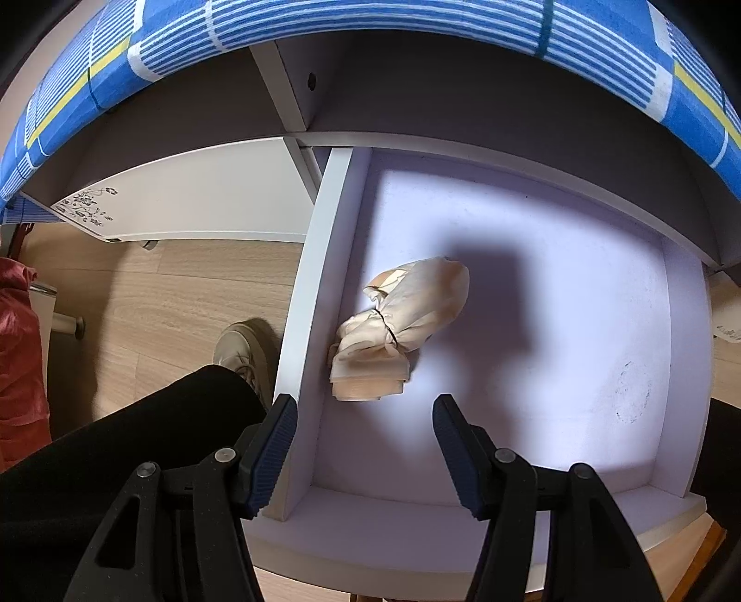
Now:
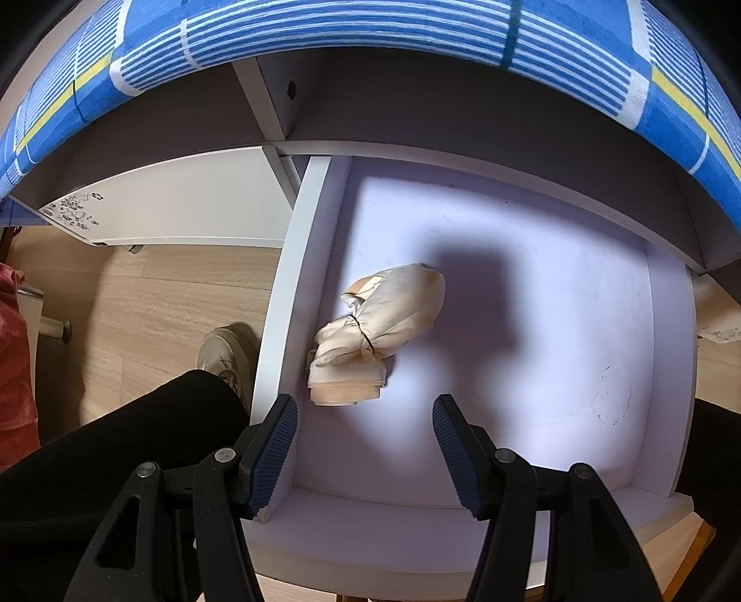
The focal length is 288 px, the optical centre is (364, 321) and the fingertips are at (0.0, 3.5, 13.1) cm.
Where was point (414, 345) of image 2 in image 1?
[438, 338]
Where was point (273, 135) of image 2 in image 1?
[293, 126]
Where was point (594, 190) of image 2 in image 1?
[613, 184]
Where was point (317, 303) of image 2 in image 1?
[340, 296]
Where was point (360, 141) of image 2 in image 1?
[381, 133]
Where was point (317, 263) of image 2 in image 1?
[340, 256]
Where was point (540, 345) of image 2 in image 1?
[555, 344]
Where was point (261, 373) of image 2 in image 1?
[283, 368]
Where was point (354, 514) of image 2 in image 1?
[372, 512]
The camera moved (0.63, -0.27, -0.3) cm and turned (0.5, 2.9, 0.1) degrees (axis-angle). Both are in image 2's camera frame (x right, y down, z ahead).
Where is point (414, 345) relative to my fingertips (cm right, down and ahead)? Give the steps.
Match in image 1: (438, 338)
Lens distortion: small
With the camera's turn undone = (438, 338) rotated by (-0.5, -2.9, -0.1) degrees = (423, 340)
Disparity in x = 423 - 414 = 9 px, too small to triangulate
Depth ≈ 23.4 cm
Right of the camera = (x - centre x) · depth / focal length = (414 - 364) · 23.4 / 288 = 4.1 cm
Down from the camera = (y - centre y) · depth / focal length = (345 - 321) · 23.4 / 288 = 1.9 cm
Offset = (right, down, depth) - fingertips = (4.1, 1.9, 23.4) - (0.0, 3.5, 13.1) = (4.1, -1.6, 10.3) cm
Is that point where the fingertips would close? no
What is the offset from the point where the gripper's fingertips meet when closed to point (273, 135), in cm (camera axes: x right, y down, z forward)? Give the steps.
Match in image 1: (293, 126)
Lens distortion: too large to triangulate
Depth ≈ 16.6 cm
Right of the camera ≈ -6.5 cm
Down from the camera ≈ -13.3 cm
Offset = (right, down, depth) - fingertips = (-6.5, -13.3, 16.6) - (0.0, 3.5, 13.1) = (-6.5, -16.8, 3.5) cm
Is that point where the fingertips would close? no
